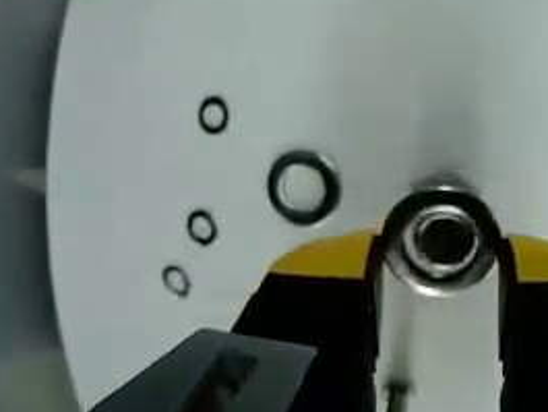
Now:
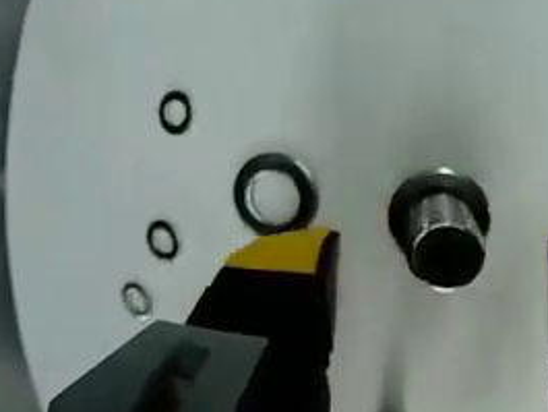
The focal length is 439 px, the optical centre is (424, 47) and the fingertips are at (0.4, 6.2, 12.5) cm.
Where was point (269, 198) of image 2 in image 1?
[298, 189]
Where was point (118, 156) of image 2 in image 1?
[158, 154]
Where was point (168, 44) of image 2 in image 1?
[198, 52]
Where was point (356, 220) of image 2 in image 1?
[375, 208]
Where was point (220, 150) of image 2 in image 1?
[253, 147]
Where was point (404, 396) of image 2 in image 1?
[411, 362]
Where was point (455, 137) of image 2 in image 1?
[459, 139]
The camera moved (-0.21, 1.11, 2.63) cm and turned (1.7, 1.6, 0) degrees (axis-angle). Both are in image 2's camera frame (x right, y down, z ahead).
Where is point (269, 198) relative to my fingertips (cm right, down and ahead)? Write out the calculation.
In image 1: (298, 189)
Lens distortion: too large to triangulate
Depth by eye ≈ 16.0 cm
Right of the camera ≈ -6.2 cm
Down from the camera ≈ 6.0 cm
Offset = (right, down, depth) - fingertips = (-6.2, 6.0, 16.0) - (0.4, 6.2, 12.5) = (-6.6, -0.2, 3.5) cm
Is that point where the fingertips would close? no
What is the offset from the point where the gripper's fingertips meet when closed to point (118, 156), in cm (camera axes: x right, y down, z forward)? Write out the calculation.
In image 1: (158, 154)
Lens distortion: too large to triangulate
Depth by eye ≈ 16.4 cm
Right of the camera ≈ -14.2 cm
Down from the camera ≈ 5.1 cm
Offset = (right, down, depth) - fingertips = (-14.2, 5.1, 16.4) - (0.4, 6.2, 12.5) = (-14.6, -1.1, 3.9) cm
Is that point where the fingertips would close? no
